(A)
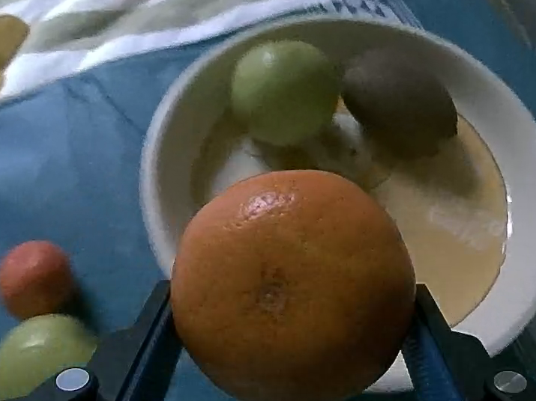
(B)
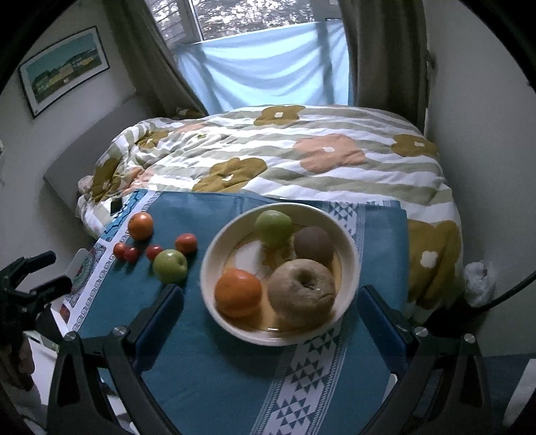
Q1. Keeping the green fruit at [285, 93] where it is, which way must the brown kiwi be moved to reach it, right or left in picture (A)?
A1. left

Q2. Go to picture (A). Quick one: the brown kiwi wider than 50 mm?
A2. yes

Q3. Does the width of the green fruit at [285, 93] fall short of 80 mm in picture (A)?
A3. yes

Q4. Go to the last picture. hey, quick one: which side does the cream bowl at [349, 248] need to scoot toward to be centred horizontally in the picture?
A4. left

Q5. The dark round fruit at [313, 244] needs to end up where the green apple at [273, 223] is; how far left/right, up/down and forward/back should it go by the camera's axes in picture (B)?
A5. 47 mm to the left, 26 mm up, 19 mm forward

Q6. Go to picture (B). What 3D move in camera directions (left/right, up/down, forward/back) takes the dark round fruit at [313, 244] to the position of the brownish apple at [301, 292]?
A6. 24 mm to the left, 40 mm down, 63 mm back

